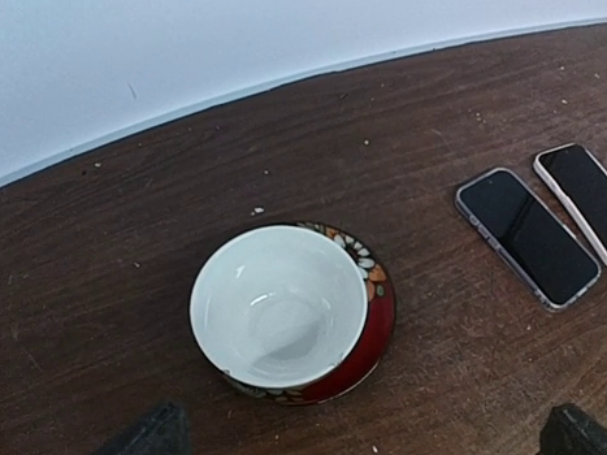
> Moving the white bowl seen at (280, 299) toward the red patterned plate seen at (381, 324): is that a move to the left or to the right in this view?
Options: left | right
right
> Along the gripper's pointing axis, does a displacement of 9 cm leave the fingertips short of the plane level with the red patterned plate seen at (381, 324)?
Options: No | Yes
Yes
